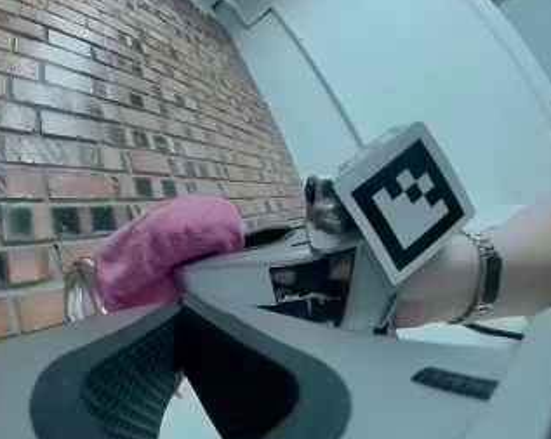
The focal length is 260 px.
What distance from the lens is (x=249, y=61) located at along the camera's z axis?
1.64 metres

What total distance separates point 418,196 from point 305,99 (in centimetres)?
157.4

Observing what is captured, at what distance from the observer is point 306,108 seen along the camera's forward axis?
61.05 inches

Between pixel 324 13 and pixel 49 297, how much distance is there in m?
1.95

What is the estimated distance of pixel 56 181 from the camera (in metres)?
0.30

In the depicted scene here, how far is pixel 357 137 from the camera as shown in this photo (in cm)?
146.0

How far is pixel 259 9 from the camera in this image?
156.5cm

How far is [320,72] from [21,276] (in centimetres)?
169.5

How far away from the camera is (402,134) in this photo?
0.469 ft

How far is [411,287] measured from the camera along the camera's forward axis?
174mm

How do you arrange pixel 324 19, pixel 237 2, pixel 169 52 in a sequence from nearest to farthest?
pixel 169 52 → pixel 324 19 → pixel 237 2

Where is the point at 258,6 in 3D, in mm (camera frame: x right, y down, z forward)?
(-13, -1530, 1569)

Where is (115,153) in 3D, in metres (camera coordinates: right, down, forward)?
(-0.303, -0.125, 0.429)

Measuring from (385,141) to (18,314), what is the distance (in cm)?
40.9

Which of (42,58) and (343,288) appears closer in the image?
(343,288)

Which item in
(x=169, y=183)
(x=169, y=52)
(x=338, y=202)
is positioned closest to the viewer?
(x=338, y=202)

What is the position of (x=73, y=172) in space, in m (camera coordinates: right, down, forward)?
(-0.322, -0.070, 0.335)

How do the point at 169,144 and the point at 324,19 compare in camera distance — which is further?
the point at 324,19

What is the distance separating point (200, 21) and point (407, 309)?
1650 mm

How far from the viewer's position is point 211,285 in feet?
0.53

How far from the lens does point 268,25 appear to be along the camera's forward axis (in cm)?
157.2

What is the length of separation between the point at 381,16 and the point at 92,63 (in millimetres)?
1634

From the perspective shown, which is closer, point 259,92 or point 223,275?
point 223,275
